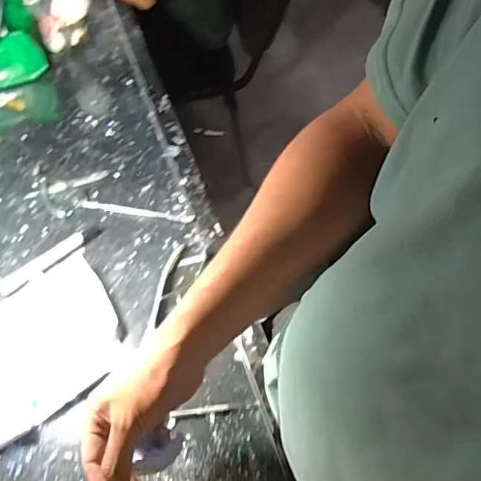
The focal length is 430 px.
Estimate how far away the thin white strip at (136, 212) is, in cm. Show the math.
Edge pixels: (78, 204), (193, 220)
True span ≈ 16.7 cm
Span in pixels = sqrt((193 - 78)^2 + (220 - 204)^2) = 116 px
Depth = focal length * true span / span in pixels = 430 * 16.7 / 116 = 61.9 cm
